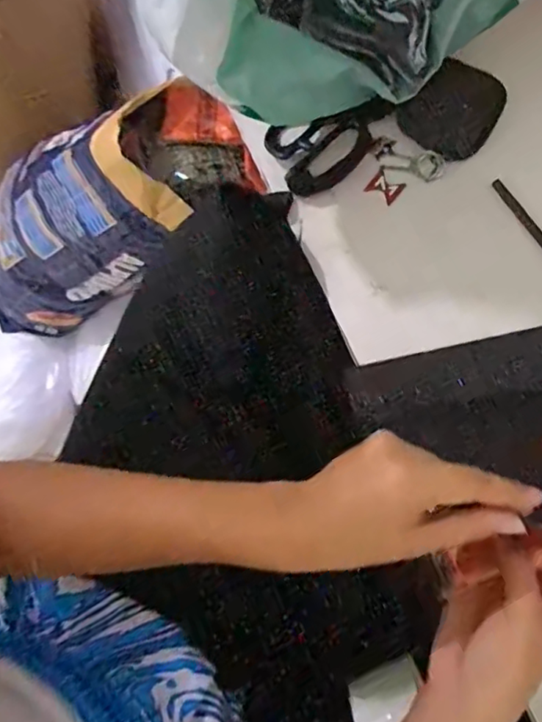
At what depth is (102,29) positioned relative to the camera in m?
1.139

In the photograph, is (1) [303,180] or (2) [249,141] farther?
(2) [249,141]

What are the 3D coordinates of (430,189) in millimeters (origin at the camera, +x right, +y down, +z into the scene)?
(149, -162, 497)

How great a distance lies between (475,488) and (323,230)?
282 mm

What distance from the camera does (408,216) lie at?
493mm

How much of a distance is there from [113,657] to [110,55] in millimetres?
1146

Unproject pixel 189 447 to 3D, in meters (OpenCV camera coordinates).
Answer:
(-0.055, 0.059, 0.473)

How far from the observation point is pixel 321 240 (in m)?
0.498

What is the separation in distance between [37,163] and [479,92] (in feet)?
2.482

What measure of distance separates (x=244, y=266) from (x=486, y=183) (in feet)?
0.766

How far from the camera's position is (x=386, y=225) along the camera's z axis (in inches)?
19.46

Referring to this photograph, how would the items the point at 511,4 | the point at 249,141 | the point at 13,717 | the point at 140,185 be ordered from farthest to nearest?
the point at 140,185 > the point at 249,141 > the point at 511,4 > the point at 13,717

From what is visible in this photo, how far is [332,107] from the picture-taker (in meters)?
0.466

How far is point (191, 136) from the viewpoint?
2.935 ft

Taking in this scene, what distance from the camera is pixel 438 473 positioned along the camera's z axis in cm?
29.7

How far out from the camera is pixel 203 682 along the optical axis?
0.425 m

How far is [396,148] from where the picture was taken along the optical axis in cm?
50.6

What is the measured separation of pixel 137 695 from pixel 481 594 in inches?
8.73

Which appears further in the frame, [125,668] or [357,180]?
[357,180]

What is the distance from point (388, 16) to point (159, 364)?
0.350m

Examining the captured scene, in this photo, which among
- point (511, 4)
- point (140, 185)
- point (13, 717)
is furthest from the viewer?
point (140, 185)

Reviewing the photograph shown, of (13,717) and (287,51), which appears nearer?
(13,717)

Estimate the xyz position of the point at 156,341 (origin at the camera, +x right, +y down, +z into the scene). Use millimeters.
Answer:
(-85, -23, 490)
